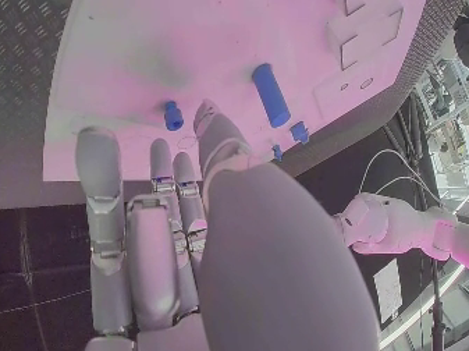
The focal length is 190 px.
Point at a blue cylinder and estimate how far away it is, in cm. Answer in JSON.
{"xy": [269, 92], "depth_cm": 12.9}
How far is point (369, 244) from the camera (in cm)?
33.6
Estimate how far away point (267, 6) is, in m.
0.095
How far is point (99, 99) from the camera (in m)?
0.104
